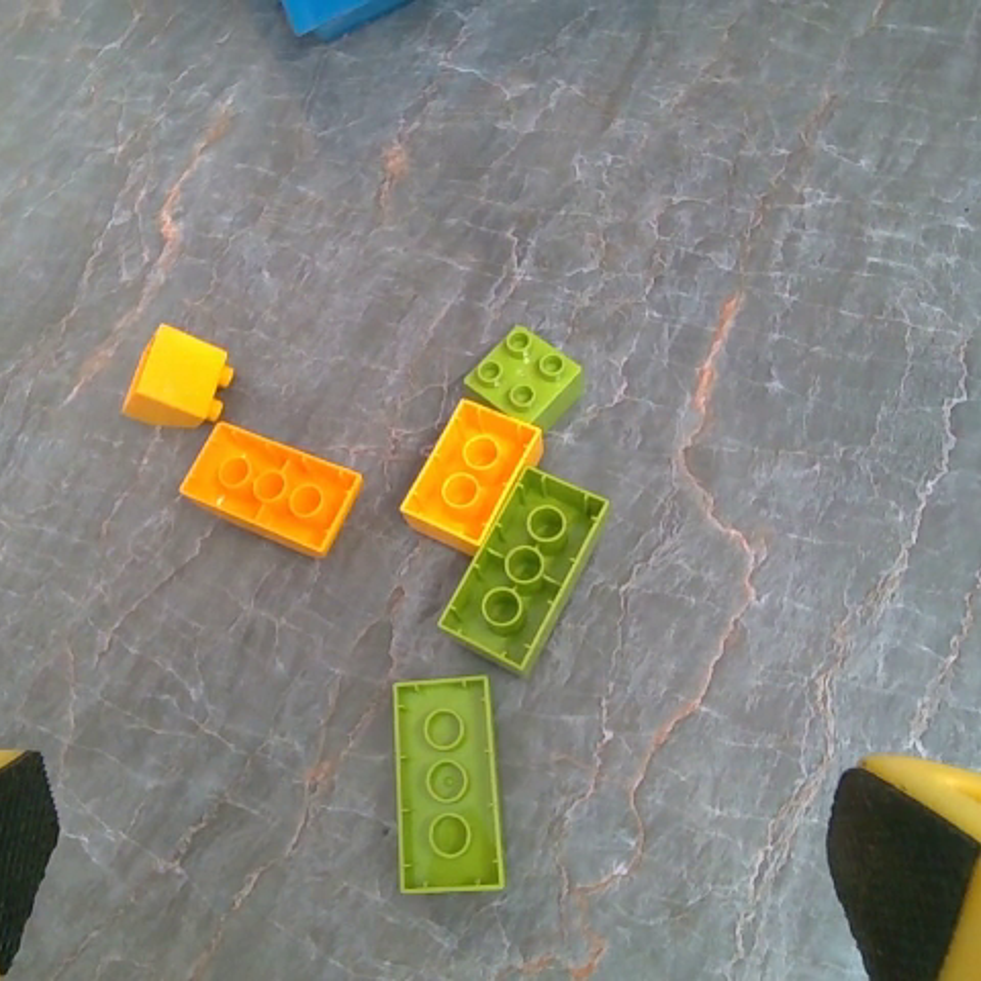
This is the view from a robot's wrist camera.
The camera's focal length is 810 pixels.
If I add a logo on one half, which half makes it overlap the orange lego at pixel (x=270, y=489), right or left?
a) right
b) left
b
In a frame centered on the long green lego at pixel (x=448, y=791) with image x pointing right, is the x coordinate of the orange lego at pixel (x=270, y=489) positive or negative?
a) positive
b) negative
b
